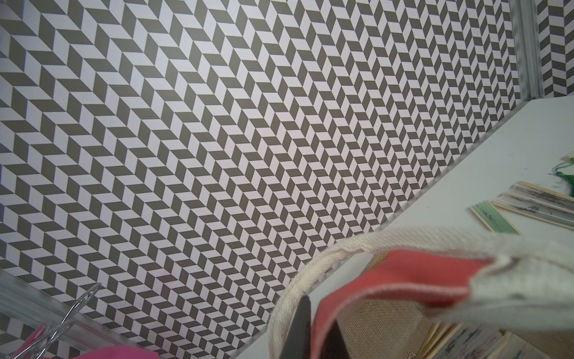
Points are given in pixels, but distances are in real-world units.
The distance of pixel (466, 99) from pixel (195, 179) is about 0.674m.
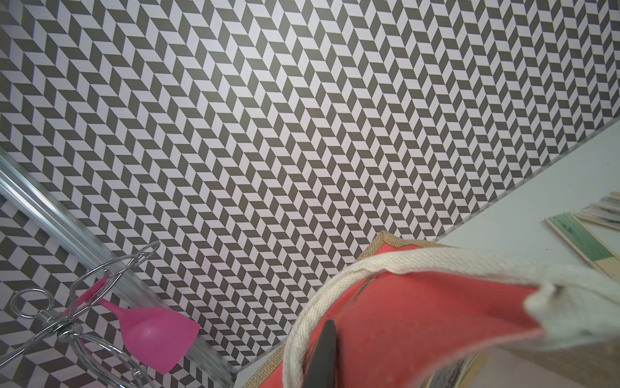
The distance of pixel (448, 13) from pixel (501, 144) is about 0.282m.
